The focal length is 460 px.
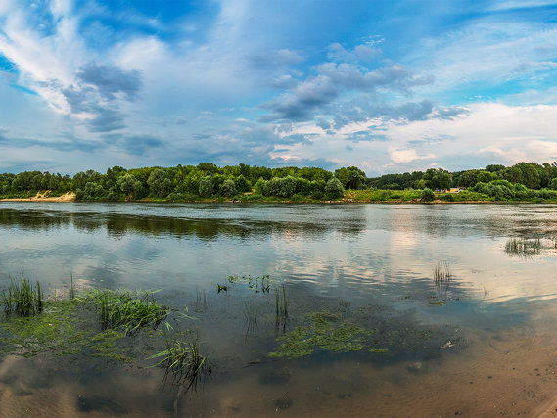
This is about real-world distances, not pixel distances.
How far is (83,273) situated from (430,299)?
13754 mm

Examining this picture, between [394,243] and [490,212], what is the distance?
1829 inches

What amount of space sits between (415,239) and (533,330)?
2100 cm

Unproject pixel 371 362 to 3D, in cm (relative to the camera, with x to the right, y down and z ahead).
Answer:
(188, 310, 916)

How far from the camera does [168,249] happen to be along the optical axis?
26.7 m

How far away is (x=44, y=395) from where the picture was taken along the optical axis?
7865mm

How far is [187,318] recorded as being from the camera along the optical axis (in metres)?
12.2

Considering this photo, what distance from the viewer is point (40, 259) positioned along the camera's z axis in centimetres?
2269

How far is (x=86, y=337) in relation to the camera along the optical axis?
10.6 metres

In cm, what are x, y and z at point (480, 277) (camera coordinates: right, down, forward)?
(788, 268, 1769)

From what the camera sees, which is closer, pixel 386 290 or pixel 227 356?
pixel 227 356

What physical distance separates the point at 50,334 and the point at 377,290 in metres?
9.98

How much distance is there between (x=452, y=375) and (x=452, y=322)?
11.2 ft

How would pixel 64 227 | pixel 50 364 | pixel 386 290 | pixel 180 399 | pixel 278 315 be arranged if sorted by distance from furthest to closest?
pixel 64 227 → pixel 386 290 → pixel 278 315 → pixel 50 364 → pixel 180 399

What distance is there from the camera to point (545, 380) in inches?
321

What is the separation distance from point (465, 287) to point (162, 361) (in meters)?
11.2

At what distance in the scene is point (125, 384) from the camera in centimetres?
822

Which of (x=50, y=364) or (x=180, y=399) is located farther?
(x=50, y=364)

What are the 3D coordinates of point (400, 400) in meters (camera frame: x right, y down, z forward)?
(2.05, 3.21, 7.60)

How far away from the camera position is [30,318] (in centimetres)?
1205

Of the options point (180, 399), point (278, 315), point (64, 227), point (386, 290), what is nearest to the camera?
point (180, 399)

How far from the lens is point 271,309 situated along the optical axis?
13.1 meters
